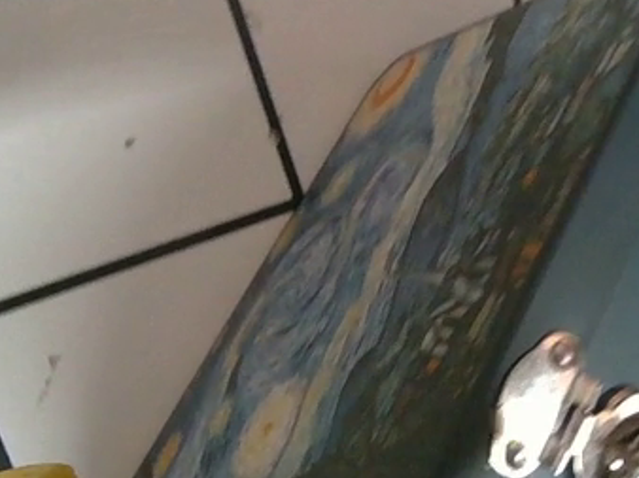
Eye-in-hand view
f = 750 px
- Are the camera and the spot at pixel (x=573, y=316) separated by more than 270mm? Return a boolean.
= False
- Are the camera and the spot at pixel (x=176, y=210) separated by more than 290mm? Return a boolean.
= False
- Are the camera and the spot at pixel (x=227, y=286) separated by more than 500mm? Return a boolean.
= False
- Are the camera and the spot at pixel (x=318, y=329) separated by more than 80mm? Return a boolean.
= True
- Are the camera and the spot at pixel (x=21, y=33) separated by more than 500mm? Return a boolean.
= False
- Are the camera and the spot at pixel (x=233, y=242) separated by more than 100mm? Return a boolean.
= True
